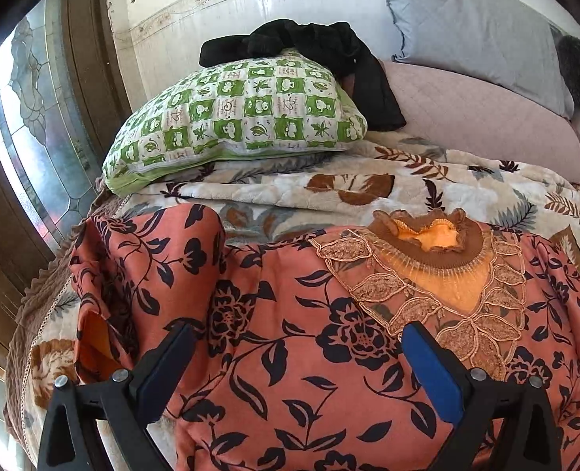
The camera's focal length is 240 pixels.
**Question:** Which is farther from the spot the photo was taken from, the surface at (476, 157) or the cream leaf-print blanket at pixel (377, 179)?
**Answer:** The surface at (476, 157)

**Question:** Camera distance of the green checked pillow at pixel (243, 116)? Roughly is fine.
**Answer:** 34 centimetres

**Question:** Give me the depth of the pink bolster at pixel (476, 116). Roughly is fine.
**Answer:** 36 centimetres

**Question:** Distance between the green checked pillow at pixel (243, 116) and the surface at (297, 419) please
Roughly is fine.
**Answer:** 38 centimetres

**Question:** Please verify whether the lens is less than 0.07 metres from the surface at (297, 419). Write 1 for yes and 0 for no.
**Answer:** 0

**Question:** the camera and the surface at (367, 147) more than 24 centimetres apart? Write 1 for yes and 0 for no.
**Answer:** 1

